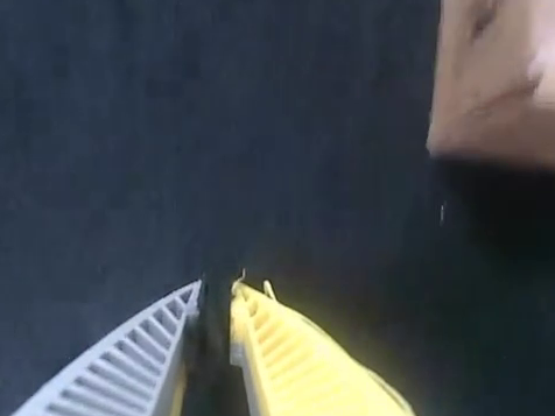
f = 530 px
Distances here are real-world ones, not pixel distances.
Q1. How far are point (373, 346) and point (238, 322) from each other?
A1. The estimated distance from point (238, 322) to point (373, 346) is 0.043 meters.

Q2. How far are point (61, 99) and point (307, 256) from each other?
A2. The estimated distance from point (307, 256) to point (61, 99) is 0.078 meters.

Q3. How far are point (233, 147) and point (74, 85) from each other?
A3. The estimated distance from point (74, 85) to point (233, 147) is 0.046 meters.

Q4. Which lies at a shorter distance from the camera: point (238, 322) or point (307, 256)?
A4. Point (238, 322) and point (307, 256) differ in depth, and the closer of them is point (238, 322).

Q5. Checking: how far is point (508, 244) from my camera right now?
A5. Point (508, 244) is at a depth of 0.146 meters.

